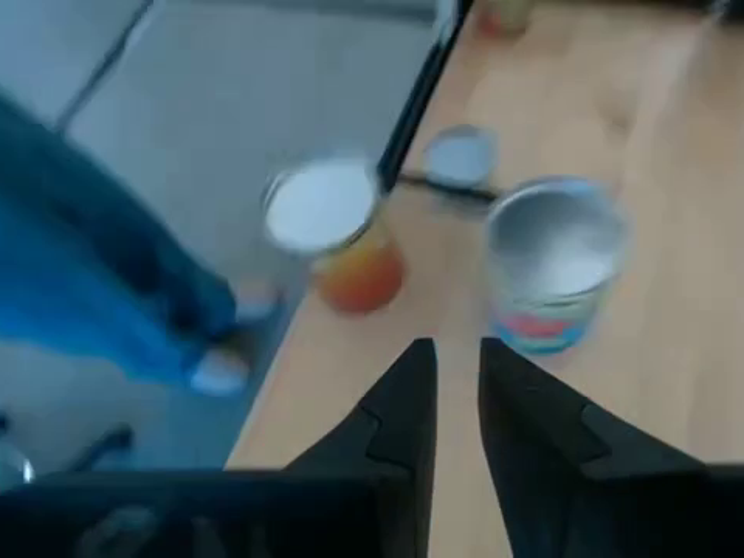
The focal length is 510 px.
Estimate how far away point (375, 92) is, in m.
1.747
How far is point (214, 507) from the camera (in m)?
0.035
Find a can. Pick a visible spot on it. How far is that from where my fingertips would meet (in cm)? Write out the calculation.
Where the fingertips would meet: at (462, 364), depth ≈ 10.9 cm
Can: at (554, 265), depth ≈ 24.8 cm
Ahead = object depth - fingertip depth = 24.8 - 10.9 = 13.9 cm
Right of the fingertips ≈ 5.8 cm
Down from the fingertips ≈ -2.4 cm
Straight-line distance = √(ahead² + right² + down²) = √(13.9² + 5.8² + (-2.4)²) = 15.3 cm
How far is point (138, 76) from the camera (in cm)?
198.8
